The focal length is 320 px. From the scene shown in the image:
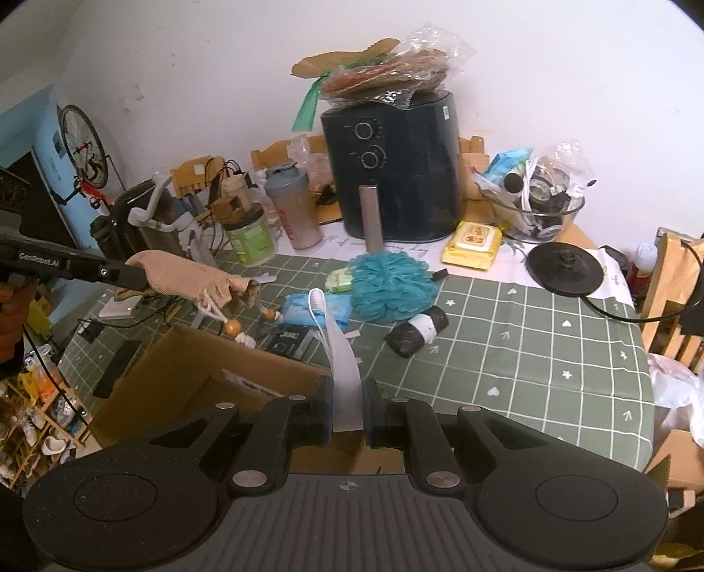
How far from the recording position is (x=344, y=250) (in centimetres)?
69.0

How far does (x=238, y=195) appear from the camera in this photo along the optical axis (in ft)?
2.110

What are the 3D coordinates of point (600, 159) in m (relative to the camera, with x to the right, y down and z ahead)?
(0.636, -0.367, 0.585)

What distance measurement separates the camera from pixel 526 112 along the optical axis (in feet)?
2.045

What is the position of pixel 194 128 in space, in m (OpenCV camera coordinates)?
(-0.685, -0.797, 1.217)

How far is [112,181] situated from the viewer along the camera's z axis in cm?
162.6

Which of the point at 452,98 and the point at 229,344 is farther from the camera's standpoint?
the point at 452,98

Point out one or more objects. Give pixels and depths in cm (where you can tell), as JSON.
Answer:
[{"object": "white-grey toothpaste-like tube", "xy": [339, 352]}, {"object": "green checked cloth", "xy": [528, 343], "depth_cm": 41.3}, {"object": "black air fryer", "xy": [396, 175], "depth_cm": 55.3}, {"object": "teal bath pouf", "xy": [391, 286], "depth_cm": 43.6}, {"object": "black roll", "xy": [418, 334], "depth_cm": 43.7}, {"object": "pouch", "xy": [185, 274], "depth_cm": 24.2}]

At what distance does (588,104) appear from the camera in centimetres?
51.4

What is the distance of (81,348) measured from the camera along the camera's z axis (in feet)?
2.153

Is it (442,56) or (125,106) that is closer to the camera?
(442,56)

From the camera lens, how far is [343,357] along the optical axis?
128 millimetres

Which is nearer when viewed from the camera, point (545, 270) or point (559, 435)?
point (559, 435)

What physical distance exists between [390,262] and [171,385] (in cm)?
32.8

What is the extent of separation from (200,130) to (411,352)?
135.1 centimetres

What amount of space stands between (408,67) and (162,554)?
55.3 cm

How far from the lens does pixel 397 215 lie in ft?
2.001

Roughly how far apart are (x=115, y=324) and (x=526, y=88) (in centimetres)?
117.1
